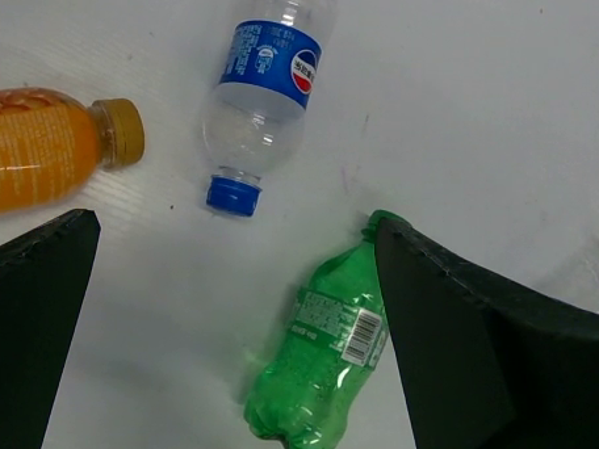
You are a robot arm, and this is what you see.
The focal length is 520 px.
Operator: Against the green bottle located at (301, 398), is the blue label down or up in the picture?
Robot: Up
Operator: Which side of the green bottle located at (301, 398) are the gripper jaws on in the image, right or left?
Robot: Left
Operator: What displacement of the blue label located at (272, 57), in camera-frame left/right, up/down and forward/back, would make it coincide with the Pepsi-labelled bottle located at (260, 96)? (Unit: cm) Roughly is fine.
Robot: 1 centimetre to the left, then 2 centimetres down, then 0 centimetres forward
